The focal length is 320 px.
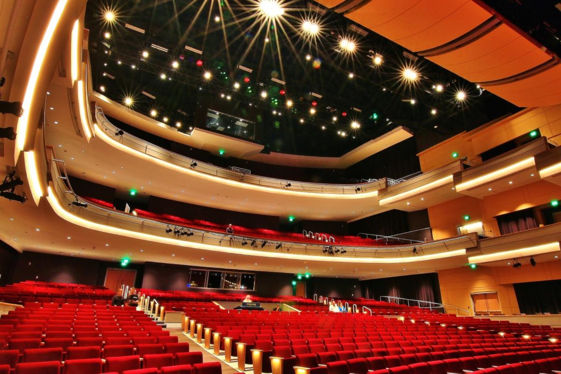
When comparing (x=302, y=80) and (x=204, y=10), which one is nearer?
(x=204, y=10)

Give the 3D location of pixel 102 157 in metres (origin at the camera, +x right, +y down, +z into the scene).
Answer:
(-6.46, -1.08, 11.65)

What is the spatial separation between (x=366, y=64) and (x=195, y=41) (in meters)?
5.28

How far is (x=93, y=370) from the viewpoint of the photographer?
2857mm

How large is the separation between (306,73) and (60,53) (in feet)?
27.6

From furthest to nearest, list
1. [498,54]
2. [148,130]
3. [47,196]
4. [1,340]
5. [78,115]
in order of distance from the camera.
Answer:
[148,130]
[78,115]
[47,196]
[498,54]
[1,340]

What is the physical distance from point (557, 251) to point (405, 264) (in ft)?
17.6

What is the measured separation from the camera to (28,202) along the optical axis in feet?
23.4

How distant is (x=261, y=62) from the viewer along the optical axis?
1079 cm

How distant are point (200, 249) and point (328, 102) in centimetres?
747

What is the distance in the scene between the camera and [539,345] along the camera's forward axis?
620cm

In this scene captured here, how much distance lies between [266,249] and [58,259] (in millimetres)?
8394

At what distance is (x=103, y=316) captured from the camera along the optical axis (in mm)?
5996

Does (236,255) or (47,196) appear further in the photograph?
(236,255)

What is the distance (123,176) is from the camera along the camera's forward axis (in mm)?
13234

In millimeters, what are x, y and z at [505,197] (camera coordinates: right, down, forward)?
(8816, 394, 12570)

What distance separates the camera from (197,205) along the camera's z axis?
1655cm

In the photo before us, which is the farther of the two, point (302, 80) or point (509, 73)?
point (302, 80)

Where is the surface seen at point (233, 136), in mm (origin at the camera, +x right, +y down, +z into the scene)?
(-2237, -2440, 15438)

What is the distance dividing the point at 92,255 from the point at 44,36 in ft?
38.1

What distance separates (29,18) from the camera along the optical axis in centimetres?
327

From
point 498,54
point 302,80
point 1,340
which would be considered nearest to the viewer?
point 1,340

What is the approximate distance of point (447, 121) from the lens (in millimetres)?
13039
